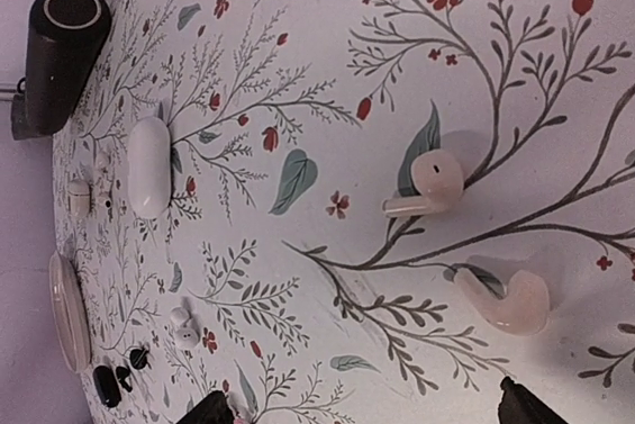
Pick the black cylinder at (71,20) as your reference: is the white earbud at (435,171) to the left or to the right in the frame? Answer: right
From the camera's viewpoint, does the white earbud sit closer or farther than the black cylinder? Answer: closer
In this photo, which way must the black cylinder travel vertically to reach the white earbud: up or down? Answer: down
